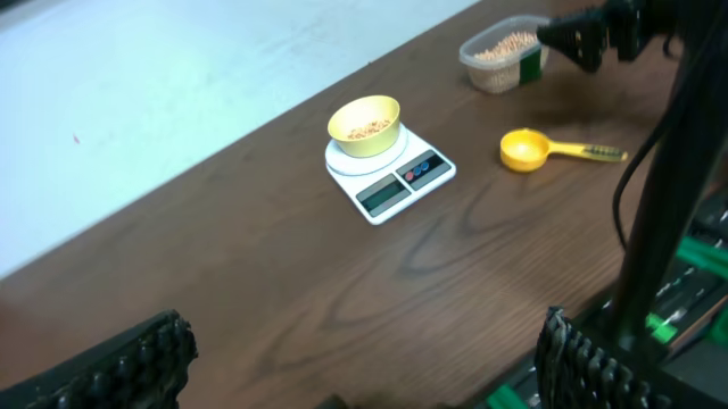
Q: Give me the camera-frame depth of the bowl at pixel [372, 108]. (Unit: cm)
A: about 62.3 cm
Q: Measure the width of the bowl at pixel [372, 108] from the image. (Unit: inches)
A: about 4.5 in
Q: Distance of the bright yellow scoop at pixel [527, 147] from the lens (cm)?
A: about 52.2 cm
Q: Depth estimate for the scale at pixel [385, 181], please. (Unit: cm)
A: about 56.1 cm
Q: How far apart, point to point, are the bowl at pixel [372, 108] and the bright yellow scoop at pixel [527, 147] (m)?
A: about 0.253 m
